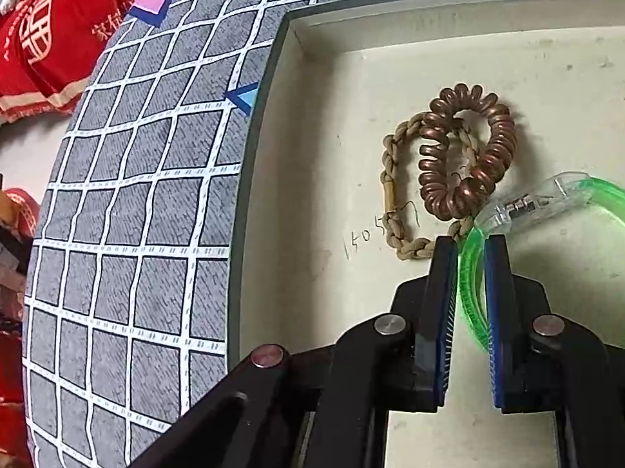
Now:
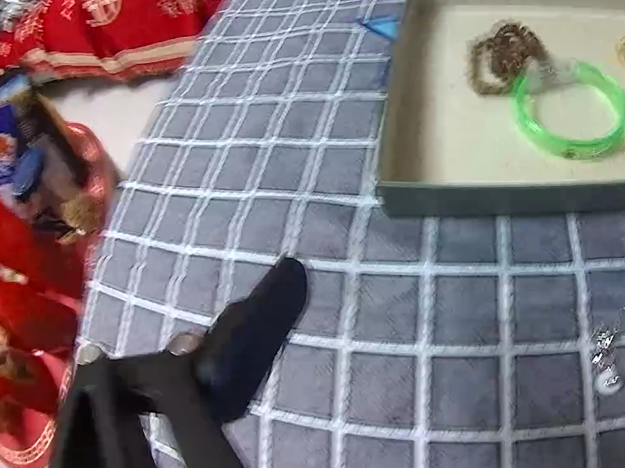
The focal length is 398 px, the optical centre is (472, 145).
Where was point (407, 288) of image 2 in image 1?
out of view
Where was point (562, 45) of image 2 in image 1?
[552, 111]
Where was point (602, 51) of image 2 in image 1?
[621, 112]
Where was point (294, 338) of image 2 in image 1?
out of view
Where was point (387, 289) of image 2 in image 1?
out of view
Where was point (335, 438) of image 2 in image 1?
out of view
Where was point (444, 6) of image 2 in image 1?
[346, 48]
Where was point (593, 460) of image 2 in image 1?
out of view
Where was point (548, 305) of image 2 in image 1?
out of view
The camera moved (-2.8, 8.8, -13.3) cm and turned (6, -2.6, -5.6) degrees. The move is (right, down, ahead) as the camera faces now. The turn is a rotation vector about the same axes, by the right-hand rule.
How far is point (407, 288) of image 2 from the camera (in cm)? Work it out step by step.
Same point in image 1: out of view, so can't triangulate
Depth by eye: about 19.2 cm
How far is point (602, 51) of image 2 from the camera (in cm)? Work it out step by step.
Same point in image 1: (621, 112)
Lens distortion: too large to triangulate
Depth by eye: about 30.7 cm
